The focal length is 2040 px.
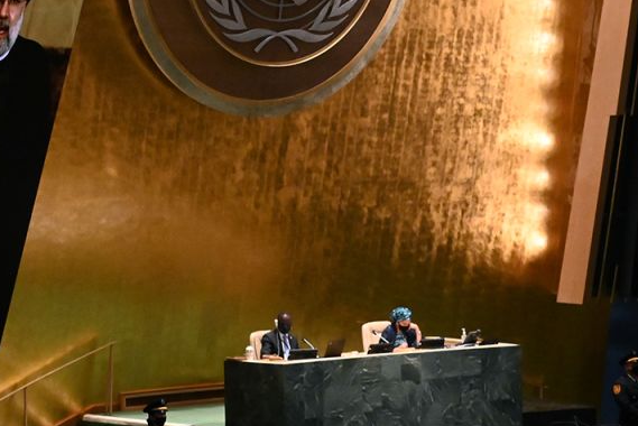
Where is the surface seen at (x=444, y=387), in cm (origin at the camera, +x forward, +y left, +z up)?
(1738, -107, -149)

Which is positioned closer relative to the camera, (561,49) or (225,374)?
(225,374)

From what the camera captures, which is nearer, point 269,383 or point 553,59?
point 269,383

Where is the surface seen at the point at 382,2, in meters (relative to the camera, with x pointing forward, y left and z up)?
(19.92, -0.62, 2.05)

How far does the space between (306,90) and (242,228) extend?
1477 millimetres

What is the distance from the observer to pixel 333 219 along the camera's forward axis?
2045 cm

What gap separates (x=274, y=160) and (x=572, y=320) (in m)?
4.27

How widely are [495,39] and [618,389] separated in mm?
4249

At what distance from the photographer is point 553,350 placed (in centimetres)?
2210

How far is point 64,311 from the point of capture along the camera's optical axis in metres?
18.8

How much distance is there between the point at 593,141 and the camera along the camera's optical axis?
19551mm

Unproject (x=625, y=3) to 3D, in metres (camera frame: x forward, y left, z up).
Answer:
(18.76, -2.81, 1.92)

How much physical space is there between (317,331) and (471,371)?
3.39m

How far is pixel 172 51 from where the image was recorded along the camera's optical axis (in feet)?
61.4

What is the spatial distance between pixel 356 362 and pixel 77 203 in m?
3.34

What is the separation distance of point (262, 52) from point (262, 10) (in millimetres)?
408

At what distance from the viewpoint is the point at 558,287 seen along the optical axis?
2131 centimetres

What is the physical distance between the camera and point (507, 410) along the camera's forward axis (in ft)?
58.4

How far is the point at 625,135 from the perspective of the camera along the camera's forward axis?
19.2m

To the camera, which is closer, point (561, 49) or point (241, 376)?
point (241, 376)

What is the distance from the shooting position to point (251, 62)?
63.4ft
